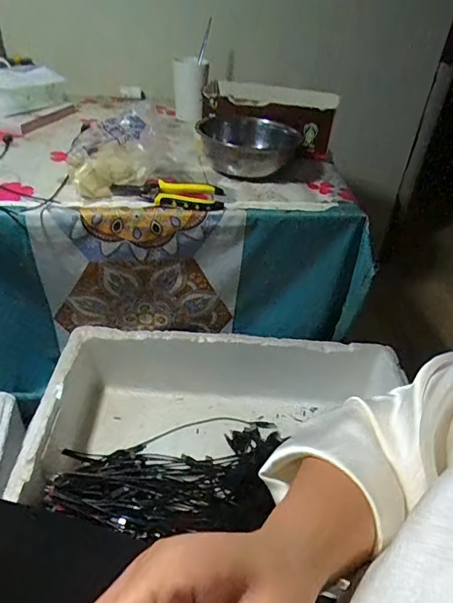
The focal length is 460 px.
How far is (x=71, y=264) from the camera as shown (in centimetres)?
71.8

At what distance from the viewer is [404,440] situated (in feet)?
1.084

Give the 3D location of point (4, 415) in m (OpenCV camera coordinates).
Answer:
(-0.360, 0.185, 0.754)

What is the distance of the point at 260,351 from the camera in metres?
0.832

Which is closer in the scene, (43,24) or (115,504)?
(115,504)

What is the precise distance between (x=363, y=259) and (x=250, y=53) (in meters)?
0.441

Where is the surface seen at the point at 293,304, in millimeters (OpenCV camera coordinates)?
(119, 4, 824)

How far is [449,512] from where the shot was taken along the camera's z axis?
0.223 m

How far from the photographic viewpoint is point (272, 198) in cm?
74.5

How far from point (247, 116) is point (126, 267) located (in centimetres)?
36.2

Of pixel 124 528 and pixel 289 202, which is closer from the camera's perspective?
pixel 124 528

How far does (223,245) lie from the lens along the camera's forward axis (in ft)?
2.417

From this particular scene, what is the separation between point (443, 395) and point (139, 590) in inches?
8.41

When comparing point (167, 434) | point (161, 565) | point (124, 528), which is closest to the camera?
point (161, 565)

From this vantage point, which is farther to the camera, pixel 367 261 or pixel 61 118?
pixel 61 118

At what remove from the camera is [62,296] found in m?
0.764

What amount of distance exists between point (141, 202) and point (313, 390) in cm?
47.3

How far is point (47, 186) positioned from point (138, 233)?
0.170 meters

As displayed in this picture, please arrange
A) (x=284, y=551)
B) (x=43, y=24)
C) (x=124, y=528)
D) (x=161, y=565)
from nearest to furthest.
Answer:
(x=161, y=565), (x=284, y=551), (x=124, y=528), (x=43, y=24)

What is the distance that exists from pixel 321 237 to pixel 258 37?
361 millimetres

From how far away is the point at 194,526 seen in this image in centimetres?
64.5

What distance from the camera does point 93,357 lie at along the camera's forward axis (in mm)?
831

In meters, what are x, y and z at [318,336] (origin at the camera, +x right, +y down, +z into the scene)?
(0.169, 0.065, 0.858)
